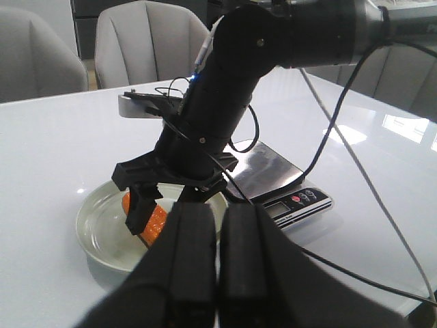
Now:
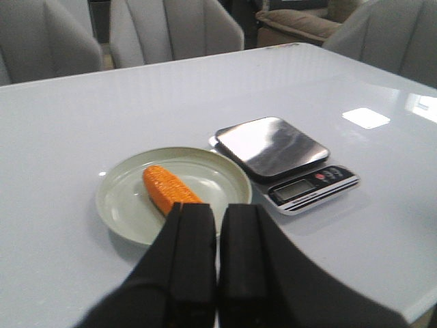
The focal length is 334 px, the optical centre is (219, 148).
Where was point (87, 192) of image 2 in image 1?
[66, 216]
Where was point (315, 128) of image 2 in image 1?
[293, 150]
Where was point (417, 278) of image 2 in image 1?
[386, 299]
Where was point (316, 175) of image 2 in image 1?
[292, 198]
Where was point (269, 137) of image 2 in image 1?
[248, 159]
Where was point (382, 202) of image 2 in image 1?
[354, 224]
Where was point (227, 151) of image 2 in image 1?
hidden
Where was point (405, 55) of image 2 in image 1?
[381, 77]
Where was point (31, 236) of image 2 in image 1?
[9, 262]
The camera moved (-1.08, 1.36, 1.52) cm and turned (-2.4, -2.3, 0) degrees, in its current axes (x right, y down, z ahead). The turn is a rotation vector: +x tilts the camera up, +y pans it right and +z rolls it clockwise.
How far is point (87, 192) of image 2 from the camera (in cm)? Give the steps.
Same point in image 1: (66, 216)
Lens distortion: small
Corrected for the turn = (66, 216) rotated by (2.4, 2.3, 0) degrees = (83, 201)
Shift in y = 201 - 192 = 9 px, too small to triangulate
Depth by eye ≈ 46.6 cm
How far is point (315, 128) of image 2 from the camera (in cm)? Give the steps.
Same point in image 1: (293, 150)
Lens distortion: small
Corrected for the turn = (293, 150) rotated by (2.4, 2.3, 0) degrees = (307, 136)
Shift in x = 307 - 315 = -8 px, too small to triangulate
Depth by eye ≈ 64.2 cm
